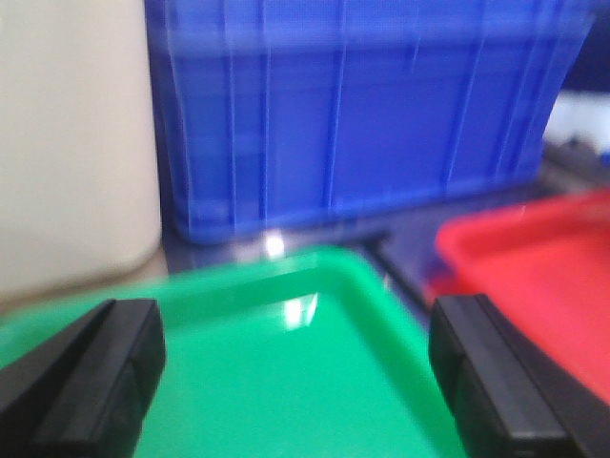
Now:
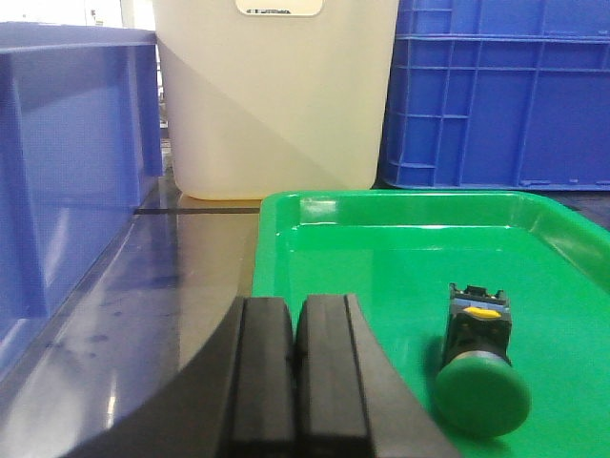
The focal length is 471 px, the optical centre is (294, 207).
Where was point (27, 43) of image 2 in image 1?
out of view
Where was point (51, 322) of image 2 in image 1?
out of view
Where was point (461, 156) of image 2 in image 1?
[264, 191]
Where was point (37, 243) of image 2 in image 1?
out of view
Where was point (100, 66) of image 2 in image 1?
out of view
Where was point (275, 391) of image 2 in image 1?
on the gripper
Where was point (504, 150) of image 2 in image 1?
[312, 177]
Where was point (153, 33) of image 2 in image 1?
out of view
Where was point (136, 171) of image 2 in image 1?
out of view
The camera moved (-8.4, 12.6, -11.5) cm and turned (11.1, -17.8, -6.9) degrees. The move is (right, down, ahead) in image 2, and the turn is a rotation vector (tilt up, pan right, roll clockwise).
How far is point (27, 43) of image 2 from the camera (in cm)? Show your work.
Same point in image 1: out of view, so can't triangulate
Depth: about 22.2 cm
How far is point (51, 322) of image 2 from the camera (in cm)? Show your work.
Same point in image 1: out of view, so can't triangulate
Depth: about 27.7 cm
